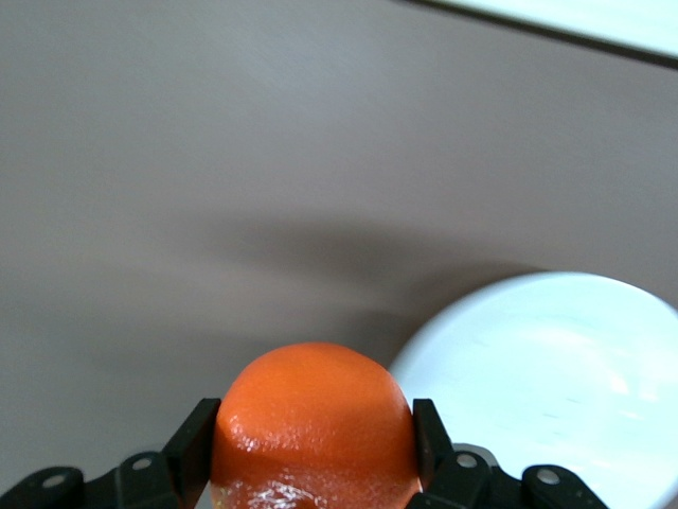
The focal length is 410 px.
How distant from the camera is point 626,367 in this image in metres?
0.285

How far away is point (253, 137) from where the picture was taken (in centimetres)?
24.8

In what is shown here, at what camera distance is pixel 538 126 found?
251 mm

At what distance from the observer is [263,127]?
247mm

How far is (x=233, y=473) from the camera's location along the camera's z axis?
12.4 centimetres

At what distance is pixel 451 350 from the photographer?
27.7cm

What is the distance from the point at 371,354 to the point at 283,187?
130mm

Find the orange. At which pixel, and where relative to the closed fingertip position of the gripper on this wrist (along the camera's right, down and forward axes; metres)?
(313, 424), offset (0.001, -0.012, -0.040)

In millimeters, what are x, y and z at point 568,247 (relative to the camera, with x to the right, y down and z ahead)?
(151, -8, 273)

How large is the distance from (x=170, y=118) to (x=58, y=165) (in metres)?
0.076

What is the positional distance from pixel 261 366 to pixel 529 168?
209 millimetres

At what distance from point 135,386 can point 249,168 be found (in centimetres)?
17.7

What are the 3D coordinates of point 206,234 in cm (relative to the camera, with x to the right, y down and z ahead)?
(-8.7, -1.6, 26.3)

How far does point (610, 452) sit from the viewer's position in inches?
12.00

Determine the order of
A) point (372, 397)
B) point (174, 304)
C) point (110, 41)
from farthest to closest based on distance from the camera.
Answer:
point (174, 304)
point (110, 41)
point (372, 397)

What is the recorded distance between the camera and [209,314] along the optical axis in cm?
27.8

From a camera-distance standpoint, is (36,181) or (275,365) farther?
(36,181)

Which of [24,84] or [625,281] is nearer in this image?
[24,84]
